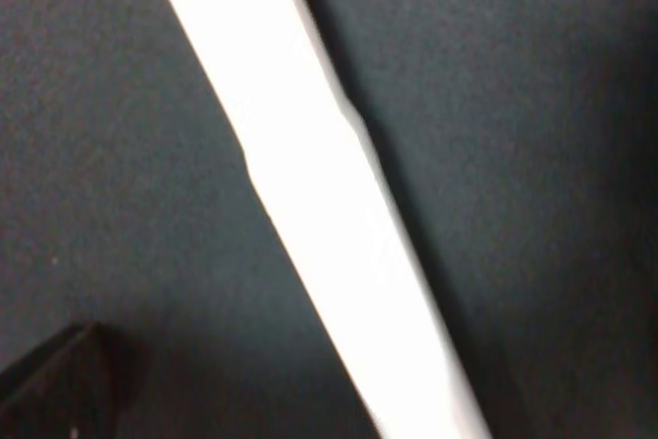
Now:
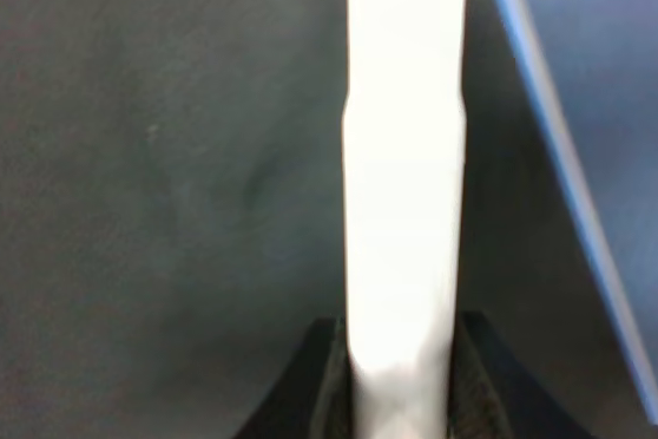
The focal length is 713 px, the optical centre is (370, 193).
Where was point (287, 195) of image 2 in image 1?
[542, 311]
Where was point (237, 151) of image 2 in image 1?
[465, 249]
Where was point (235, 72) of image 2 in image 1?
[466, 126]
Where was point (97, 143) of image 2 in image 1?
[250, 247]
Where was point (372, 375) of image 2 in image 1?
moved
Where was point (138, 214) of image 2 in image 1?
[313, 345]
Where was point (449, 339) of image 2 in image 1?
on the gripper
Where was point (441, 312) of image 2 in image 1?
moved
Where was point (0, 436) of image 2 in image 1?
out of view
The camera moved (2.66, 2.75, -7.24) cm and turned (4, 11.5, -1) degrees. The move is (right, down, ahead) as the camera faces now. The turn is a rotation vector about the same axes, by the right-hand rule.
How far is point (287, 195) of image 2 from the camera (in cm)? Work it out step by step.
Same point in image 1: (542, 311)
Lens distortion: small
Corrected for the turn = (542, 311) rotated by (-4, -11.5, 1) degrees = (395, 361)
Parallax in y = 361 - 195 = 166 px
Pixels from centre = 361 - 193 = 168 px
Depth = (focal length · move down - pixels from centre · move ahead) / parallax = (713 · 2.75 - 168 · (-7.24)) / 166 = (1960.75 - (-1216.32)) / 166 = 3177.07 / 166 = 19.1 cm
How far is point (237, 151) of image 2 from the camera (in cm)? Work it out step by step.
Same point in image 1: (465, 249)
Lens distortion: small
Corrected for the turn = (465, 249) rotated by (-4, -11.5, 1) degrees = (320, 299)
Parallax in y = 299 - 151 = 148 px
Pixels from centre = 299 - 193 = 106 px
Depth = (focal length · move down - pixels from centre · move ahead) / parallax = (713 · 2.75 - 106 · (-7.24)) / 148 = (1960.75 - (-767.44)) / 148 = 2728.19 / 148 = 18.4 cm
